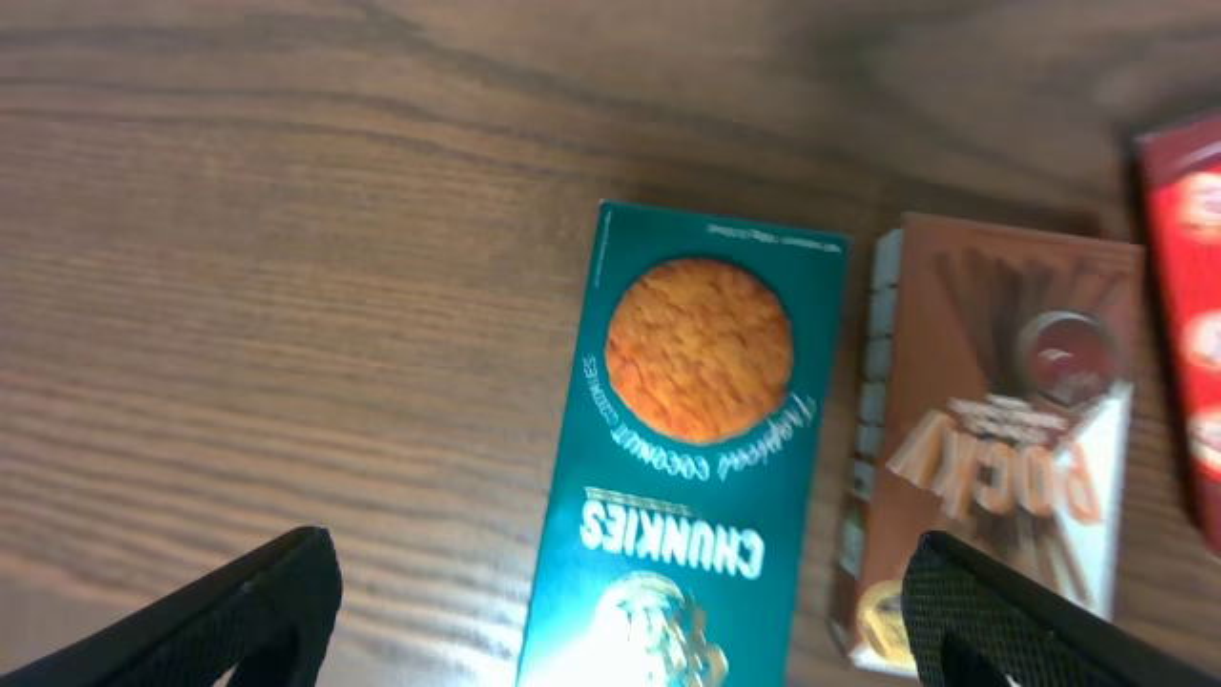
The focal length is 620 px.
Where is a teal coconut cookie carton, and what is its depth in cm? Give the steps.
Position in the image: (662, 600)
Edges: (560, 442), (809, 480)
Size in pixels = sqrt((809 - 560)**2 + (480 - 442)**2) = 252 px
Physical size ~ 7.6 cm
Depth = focal length * physical size / size in pixels = 620 * 7.6 / 252 = 18.7 cm
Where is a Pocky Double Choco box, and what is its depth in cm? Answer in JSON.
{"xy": [998, 380], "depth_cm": 19.9}
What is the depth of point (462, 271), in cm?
24.5
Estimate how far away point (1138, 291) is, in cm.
20.1
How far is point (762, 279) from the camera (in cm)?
19.3
